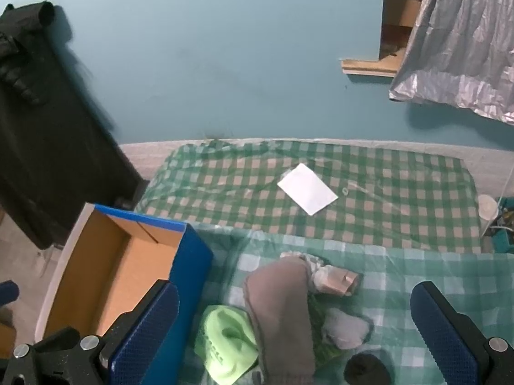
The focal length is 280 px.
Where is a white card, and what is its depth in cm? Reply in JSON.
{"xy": [307, 188], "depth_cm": 92.2}
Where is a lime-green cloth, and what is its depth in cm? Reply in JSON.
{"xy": [224, 341], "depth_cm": 35.4}
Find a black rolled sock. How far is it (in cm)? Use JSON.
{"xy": [368, 375], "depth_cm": 30.5}
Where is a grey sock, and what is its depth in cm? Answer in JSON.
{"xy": [345, 327], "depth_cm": 35.4}
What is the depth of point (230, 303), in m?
0.42
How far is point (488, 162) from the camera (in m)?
0.92
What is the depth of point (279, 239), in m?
0.48
